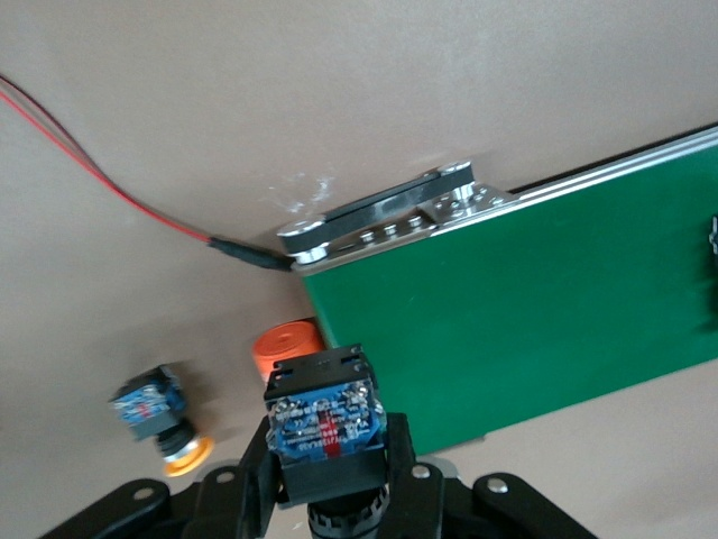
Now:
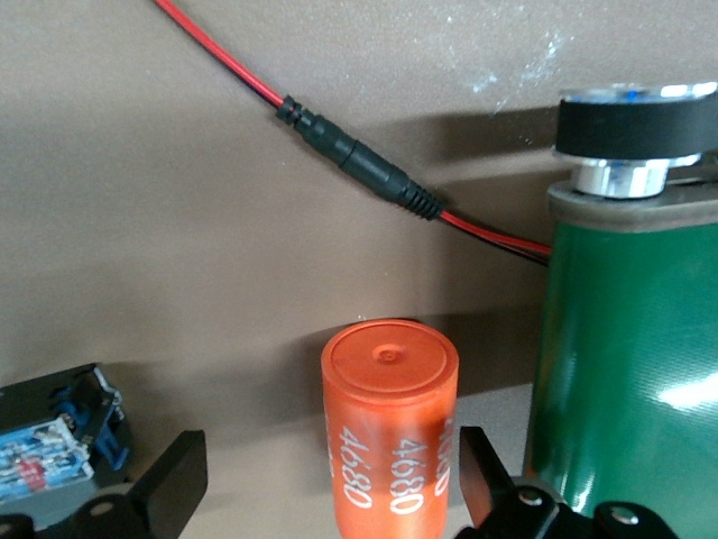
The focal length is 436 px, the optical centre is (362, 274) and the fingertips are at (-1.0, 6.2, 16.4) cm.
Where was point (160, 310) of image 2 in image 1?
[185, 335]
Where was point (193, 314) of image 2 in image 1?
[199, 335]
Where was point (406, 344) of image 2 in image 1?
[292, 332]
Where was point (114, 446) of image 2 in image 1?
[178, 399]
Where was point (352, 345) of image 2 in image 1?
[268, 337]
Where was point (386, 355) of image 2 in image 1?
[282, 338]
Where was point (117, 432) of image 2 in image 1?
[179, 394]
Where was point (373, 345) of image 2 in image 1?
[277, 335]
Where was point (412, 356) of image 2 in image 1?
[292, 336]
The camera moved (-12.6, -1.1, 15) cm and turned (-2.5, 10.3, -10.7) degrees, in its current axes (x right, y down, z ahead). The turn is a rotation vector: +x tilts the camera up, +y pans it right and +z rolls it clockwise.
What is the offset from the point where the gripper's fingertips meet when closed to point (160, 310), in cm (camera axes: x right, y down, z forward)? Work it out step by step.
Match in image 1: (185, 335)
Lens distortion: small
Corrected for the turn = (185, 335) rotated by (2.5, -10.3, 10.7) degrees = (79, 276)
Disparity in x = 79 - 160 = -81 px
Pixels from centre = 79 - 362 = -283 px
Depth = (focal length × move right - pixels from centre × move ahead) / disparity = (436 × (-12.6) - (-283) × 15) / (-81) = (-5493.6 - (-4245)) / (-81) = -1248.6 / (-81) = 15.4 cm
Right of the camera = (x - centre x) × depth / focal length = (160 - 362) × 15.4 / 436 = -7.1 cm
Down from the camera = (y - centre y) × depth / focal length = (310 - 274) × 15.4 / 436 = 1.3 cm
Offset = (right, down, depth) - fingertips = (-7.1, 1.3, 15.4) - (-1.0, 6.2, 16.4) = (-6.1, -4.9, -1.0) cm
Would the fingertips close on that exact spot? no
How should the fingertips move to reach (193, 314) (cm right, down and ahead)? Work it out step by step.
Match in image 1: (199, 335)
Lens distortion: small
Corrected for the turn = (199, 335) rotated by (2.5, -10.3, 10.7) degrees = (96, 279)
Disparity in x = 96 - 193 = -97 px
Pixels from centre = 96 - 362 = -266 px
Depth = (focal length × move right - pixels from centre × move ahead) / disparity = (436 × (-12.6) - (-266) × 15) / (-97) = (-5493.6 - (-3990)) / (-97) = -1503.6 / (-97) = 15.5 cm
Right of the camera = (x - centre x) × depth / focal length = (193 - 362) × 15.5 / 436 = -6.0 cm
Down from the camera = (y - centre y) × depth / focal length = (314 - 274) × 15.5 / 436 = 1.4 cm
Offset = (right, down, depth) - fingertips = (-6.0, 1.4, 15.5) - (-1.0, 6.2, 16.4) = (-5.0, -4.8, -0.9) cm
Would the fingertips close on that exact spot? no
